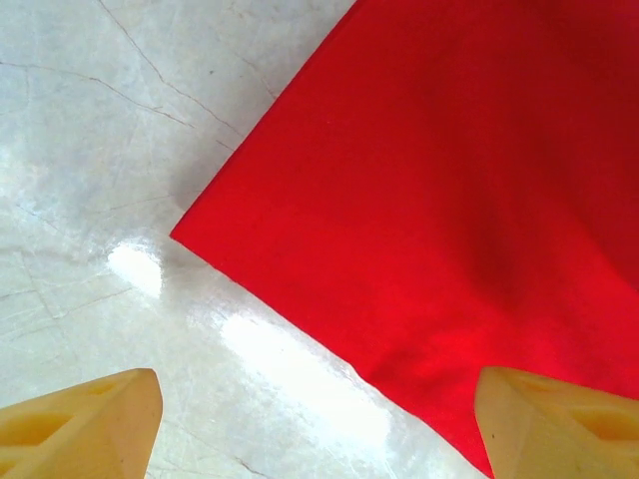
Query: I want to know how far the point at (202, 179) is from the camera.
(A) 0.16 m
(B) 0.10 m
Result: B
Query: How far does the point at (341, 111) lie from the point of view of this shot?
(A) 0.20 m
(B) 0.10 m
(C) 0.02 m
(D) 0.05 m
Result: B
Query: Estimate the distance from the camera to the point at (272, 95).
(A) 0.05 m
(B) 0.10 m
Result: B
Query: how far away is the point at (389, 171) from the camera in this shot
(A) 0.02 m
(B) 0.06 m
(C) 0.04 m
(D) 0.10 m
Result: D
